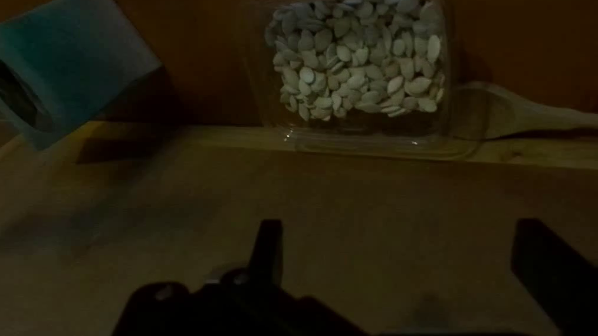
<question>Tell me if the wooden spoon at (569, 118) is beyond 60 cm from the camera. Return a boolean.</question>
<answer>false</answer>
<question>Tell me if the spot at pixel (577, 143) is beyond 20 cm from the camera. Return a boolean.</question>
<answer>true</answer>
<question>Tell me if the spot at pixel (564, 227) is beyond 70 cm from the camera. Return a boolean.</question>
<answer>false</answer>
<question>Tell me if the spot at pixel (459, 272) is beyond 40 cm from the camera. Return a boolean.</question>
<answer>false</answer>
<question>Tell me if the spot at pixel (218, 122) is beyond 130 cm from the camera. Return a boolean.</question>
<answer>false</answer>
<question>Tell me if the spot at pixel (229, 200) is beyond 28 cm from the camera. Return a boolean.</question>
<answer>true</answer>
